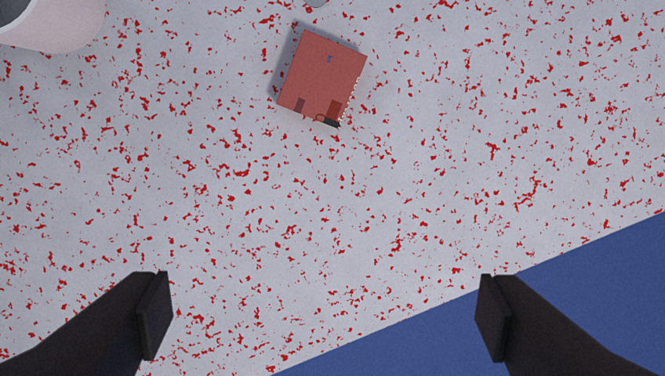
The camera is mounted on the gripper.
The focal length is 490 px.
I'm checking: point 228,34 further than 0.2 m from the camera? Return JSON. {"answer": true}
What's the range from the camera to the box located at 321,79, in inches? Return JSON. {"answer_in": 15.2}
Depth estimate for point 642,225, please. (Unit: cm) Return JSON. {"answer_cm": 122.1}
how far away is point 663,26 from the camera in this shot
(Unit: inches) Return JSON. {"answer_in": 16.9}
